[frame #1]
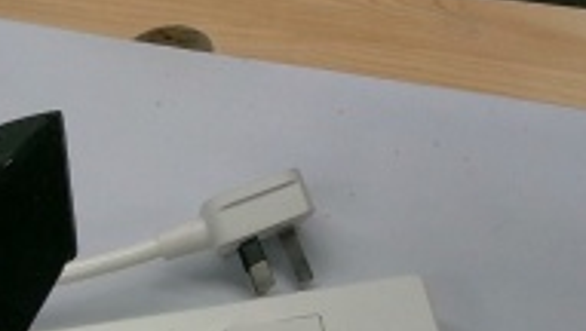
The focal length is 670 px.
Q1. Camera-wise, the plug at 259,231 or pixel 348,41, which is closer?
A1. The plug at 259,231 is closer.

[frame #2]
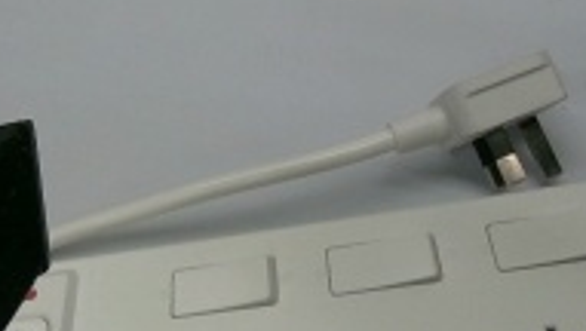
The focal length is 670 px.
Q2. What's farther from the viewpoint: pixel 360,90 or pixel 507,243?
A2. The farther one is pixel 360,90.

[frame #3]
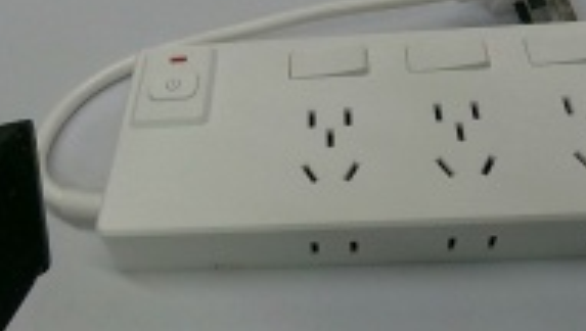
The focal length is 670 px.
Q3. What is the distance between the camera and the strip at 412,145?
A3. Maybe 22.3 cm.

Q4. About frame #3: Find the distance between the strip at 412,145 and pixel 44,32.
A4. Estimated: 19.2 cm.

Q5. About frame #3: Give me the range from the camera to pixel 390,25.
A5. About 29.2 cm from the camera.

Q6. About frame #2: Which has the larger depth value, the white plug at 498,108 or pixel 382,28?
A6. That would be pixel 382,28.

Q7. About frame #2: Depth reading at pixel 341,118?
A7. Estimated at 24.2 cm.

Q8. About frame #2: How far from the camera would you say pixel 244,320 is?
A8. That's 18.0 cm.

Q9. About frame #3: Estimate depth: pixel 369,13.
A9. 29.7 cm or so.

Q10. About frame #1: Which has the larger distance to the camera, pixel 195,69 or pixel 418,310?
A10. Pixel 195,69, I'd say.

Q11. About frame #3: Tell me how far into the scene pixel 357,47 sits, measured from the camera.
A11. Roughly 24.9 cm.

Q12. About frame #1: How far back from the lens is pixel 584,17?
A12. Somewhere near 35.5 cm.

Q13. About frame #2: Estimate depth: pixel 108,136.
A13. About 25.6 cm.

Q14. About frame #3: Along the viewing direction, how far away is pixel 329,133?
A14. Its depth is about 23.1 cm.

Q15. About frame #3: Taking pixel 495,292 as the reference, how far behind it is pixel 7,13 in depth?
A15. It's 11.1 cm deeper.

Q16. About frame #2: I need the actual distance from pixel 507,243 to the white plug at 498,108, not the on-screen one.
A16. The distance is about 4.0 cm.

